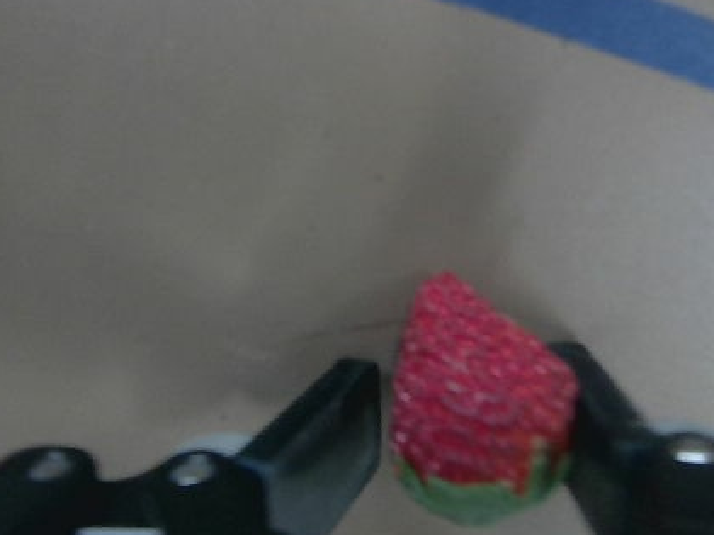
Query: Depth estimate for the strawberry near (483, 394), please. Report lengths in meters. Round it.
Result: 0.12 meters
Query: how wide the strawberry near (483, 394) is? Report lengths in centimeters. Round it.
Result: 3 centimeters
